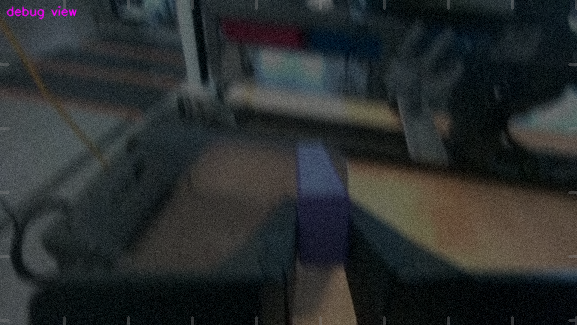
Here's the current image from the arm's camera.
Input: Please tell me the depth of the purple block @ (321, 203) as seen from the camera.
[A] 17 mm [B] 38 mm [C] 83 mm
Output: C
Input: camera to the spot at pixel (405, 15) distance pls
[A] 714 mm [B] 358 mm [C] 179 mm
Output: A
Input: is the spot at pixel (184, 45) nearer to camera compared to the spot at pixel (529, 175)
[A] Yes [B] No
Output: B
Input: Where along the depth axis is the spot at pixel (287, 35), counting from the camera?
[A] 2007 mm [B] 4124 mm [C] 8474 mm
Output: A
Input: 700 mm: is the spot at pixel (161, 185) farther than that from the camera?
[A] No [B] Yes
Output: A
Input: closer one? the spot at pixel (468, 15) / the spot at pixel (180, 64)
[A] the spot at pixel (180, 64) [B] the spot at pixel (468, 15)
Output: B
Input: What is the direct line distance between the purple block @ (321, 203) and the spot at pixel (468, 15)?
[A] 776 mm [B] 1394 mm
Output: A
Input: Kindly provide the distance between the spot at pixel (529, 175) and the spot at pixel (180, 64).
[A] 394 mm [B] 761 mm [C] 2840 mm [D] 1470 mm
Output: C
